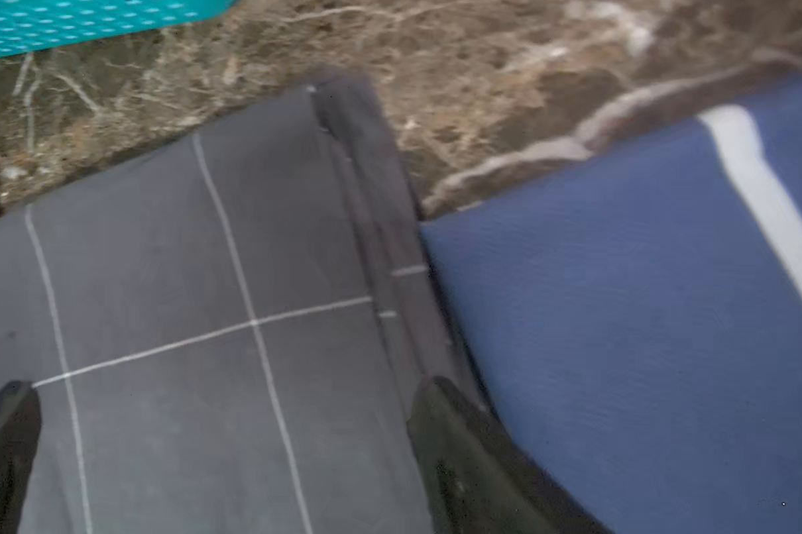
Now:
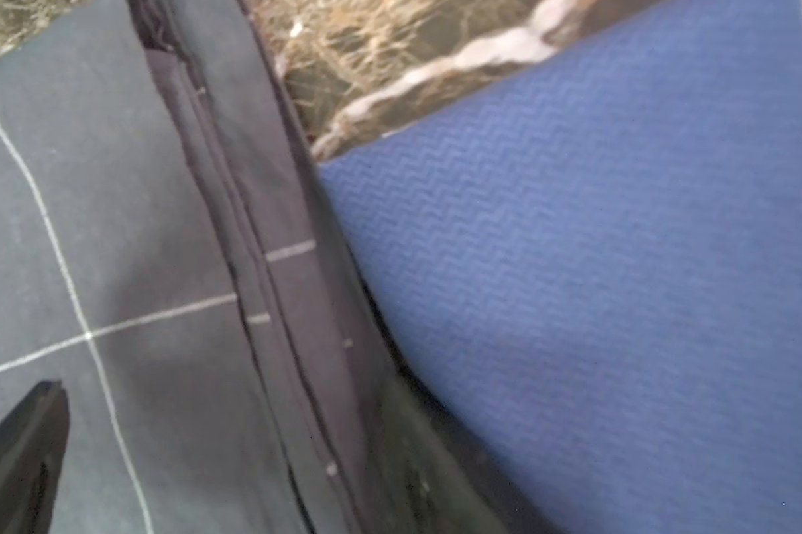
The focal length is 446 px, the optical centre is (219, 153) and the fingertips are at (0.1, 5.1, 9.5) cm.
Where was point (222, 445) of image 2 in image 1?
[355, 403]
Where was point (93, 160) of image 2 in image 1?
[272, 200]
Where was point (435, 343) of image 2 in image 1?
[499, 340]
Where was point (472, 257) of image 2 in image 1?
[524, 286]
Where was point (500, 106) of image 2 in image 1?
[542, 194]
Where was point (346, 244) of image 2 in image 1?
[439, 276]
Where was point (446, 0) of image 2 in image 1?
[517, 115]
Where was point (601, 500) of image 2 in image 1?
[602, 442]
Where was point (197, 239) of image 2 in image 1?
[345, 258]
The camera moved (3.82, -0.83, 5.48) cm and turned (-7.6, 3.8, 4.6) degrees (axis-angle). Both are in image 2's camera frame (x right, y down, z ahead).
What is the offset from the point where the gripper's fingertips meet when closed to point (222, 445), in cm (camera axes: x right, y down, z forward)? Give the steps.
Same point in image 1: (355, 403)
Lens distortion: small
With the camera's turn undone = (355, 403) rotated by (7.6, -3.8, -4.6) degrees = (332, 317)
Disparity in y = 317 − 445 = -128 px
Pixels from centre = 317 − 153 = 164 px
Depth = (focal length × move down − pixels from centre × move ahead) / disparity = (446 × (-0.83) − 164 × 5.48) / (-128) = (-370.18 − 898.72) / (-128) = -1268.9 / (-128) = 9.9 cm
Right of the camera ≈ 0.1 cm
Down from the camera ≈ 6.0 cm
From the fingertips = (right, down, depth) − fingertips = (0.1, 6.0, 9.9) − (0.1, 5.1, 9.5) = (0.0, 0.9, 0.4) cm
Between the fingers? maybe
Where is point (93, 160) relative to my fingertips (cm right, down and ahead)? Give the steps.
Same point in image 1: (272, 200)
Lens distortion: small
With the camera's turn undone = (272, 200) rotated by (7.6, -3.8, -4.6) degrees = (243, 137)
Disparity in x = 243 − 93 = 150 px
Pixels from centre = 243 − 219 = 24 px
Depth = (focal length × move right − pixels from centre × move ahead) / disparity = (446 × 3.82 − 24 × 5.48) / 150 = (1703.72 − 131.52) / 150 = 1572.2 / 150 = 10.5 cm
Right of the camera = (x − centre x) × depth / focal length = (93 − 219) × 10.5 / 446 = -3.0 cm
Down from the camera = (y − centre y) × depth / focal length = (160 − 153) × 10.5 / 446 = 0.2 cm
From the fingertips = (right, down, depth) − fingertips = (-3.0, 0.2, 10.5) − (0.1, 5.1, 9.5) = (-3.1, -4.9, 1.0) cm
Between the fingers? no
